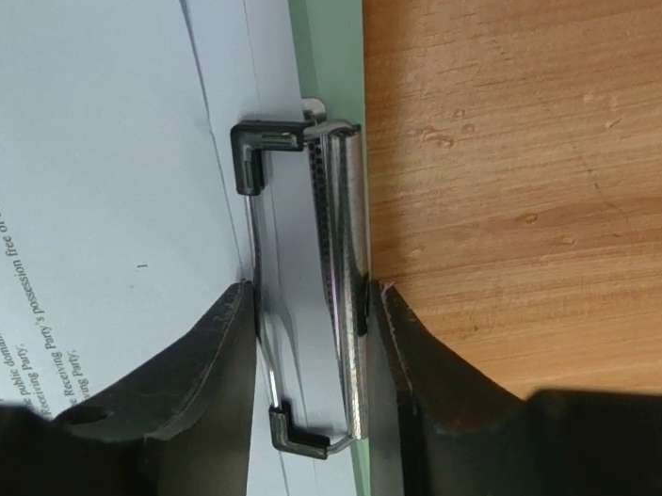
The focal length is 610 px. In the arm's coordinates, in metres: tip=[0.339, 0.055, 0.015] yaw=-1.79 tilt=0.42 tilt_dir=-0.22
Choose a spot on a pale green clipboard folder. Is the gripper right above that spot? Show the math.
Pale green clipboard folder: pixel (324, 21)
Spot straight below the gripper: (304, 299)
Error right in the picture ~ 0.005 m
Error up in the picture ~ 0.066 m
Picture right, in the arm's axes = (cos(yaw), sin(yaw)) = (cos(-1.79), sin(-1.79)) = (-0.217, -0.976)
Picture up, in the arm's axes = (-sin(yaw), cos(yaw)) = (0.976, -0.217)
Move = error right * picture right + error up * picture up = 0.005 * (-0.217, -0.976) + 0.066 * (0.976, -0.217) = (0.063, -0.019) m
New position = tip + move = (0.339, 0.055) + (0.063, -0.019) = (0.402, 0.036) m
Length of the move = sqrt(0.063**2 + (-0.019)**2) = 0.066 m
Lined up (within 0.02 m)? 0.066 >= 0.02, so no
